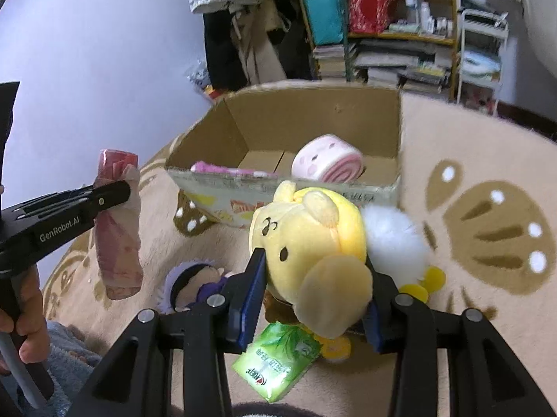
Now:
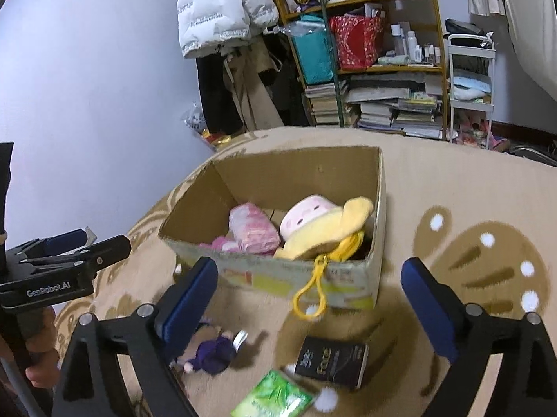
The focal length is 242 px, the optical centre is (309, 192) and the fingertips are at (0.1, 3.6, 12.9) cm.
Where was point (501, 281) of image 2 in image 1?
[511, 237]
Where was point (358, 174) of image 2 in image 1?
[378, 115]
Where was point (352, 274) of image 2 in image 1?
[376, 199]
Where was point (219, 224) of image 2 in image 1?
[228, 159]
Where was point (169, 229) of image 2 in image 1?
[175, 161]
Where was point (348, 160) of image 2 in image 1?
[367, 101]
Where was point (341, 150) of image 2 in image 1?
[361, 90]
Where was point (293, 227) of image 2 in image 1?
[307, 163]
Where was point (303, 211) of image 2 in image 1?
[318, 148]
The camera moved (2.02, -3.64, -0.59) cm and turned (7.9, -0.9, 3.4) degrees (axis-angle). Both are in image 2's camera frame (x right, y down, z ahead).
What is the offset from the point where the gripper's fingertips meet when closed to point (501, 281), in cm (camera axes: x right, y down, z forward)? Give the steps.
Match in image 1: (511, 237)
Lens distortion: too large to triangulate
Estimated depth ≈ 19.7 cm
Right of the camera ≈ 22.0 cm
Down from the camera ≈ 10.1 cm
From the fingertips = (right, down, depth) − fingertips = (22.0, 10.1, 19.7) − (0.1, 3.6, 12.9) = (21.9, 6.5, 6.8) cm
Would closing now pinch that exact spot? no
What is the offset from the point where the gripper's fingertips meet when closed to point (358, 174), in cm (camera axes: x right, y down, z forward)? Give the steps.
Match in image 1: (378, 115)
Lens distortion: too large to triangulate
Estimated depth ≈ 28.5 cm
Right of the camera = (x − centre x) × depth ÷ focal length = (358 − 309) × 28.5 ÷ 242 = 5.8 cm
Down from the camera = (y − centre y) × depth ÷ focal length = (174 − 192) × 28.5 ÷ 242 = -2.1 cm
From the fingertips = (right, down, depth) − fingertips = (5.8, -2.1, 28.5) − (0.1, 3.6, 12.9) = (5.7, -5.7, 15.6) cm
Would closing now pinch that exact spot? no
